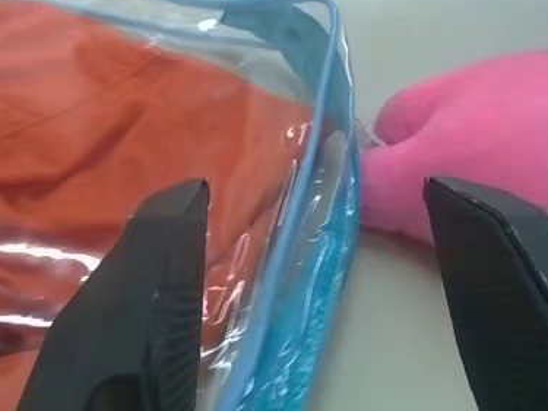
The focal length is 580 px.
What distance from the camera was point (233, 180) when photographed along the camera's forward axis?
0.615 feet

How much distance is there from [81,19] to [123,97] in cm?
5.0

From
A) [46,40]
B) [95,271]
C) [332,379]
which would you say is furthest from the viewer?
[46,40]

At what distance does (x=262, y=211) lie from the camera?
0.598 feet

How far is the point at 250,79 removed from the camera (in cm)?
24.2

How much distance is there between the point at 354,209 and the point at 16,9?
0.520 feet

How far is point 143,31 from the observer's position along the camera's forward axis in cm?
25.8

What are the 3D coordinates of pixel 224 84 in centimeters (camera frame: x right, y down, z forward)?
(-1.9, -4.6, 21.7)

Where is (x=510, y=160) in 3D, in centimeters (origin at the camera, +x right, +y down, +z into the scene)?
(7.0, -1.4, 17.3)

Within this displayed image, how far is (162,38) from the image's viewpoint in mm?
256

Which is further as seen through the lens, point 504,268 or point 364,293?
point 364,293

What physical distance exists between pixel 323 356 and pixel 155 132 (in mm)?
94

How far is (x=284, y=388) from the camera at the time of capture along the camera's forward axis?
0.487 ft

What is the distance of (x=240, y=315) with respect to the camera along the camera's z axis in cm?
16.0

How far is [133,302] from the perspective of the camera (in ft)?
0.21

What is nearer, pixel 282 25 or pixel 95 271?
pixel 95 271

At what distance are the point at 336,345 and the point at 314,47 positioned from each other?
13.7 cm

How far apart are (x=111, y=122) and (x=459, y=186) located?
0.461 feet

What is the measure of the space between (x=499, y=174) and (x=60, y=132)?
140 millimetres

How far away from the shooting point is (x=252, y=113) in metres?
0.21

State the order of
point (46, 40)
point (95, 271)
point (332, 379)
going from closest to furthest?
point (95, 271) → point (332, 379) → point (46, 40)

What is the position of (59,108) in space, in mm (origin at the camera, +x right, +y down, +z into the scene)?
(-74, -33, 195)

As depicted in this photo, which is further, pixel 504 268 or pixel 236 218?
pixel 236 218
